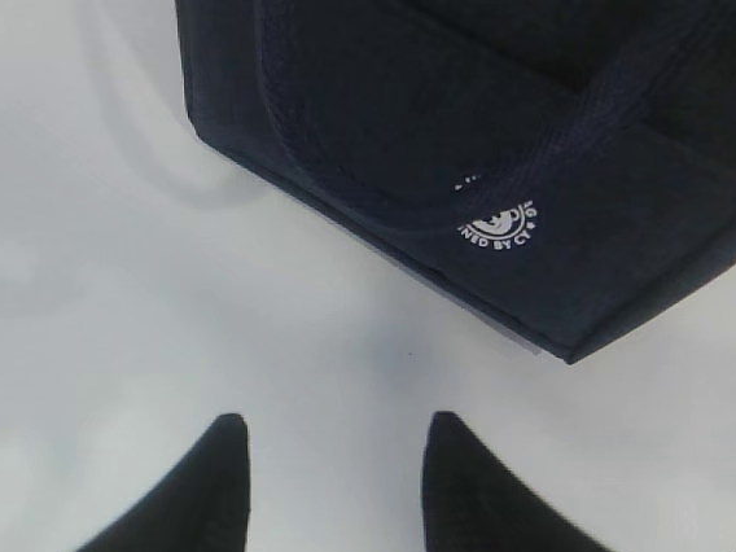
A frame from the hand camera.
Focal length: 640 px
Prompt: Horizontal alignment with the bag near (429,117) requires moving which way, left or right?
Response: right

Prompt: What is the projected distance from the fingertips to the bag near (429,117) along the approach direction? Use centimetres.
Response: approx. 13.2 centimetres

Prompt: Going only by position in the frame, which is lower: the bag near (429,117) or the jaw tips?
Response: the jaw tips

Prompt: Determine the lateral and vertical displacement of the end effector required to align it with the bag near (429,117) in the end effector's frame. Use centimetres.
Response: 3.3 centimetres to the right, then 5.2 centimetres up

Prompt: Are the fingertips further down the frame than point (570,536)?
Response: no

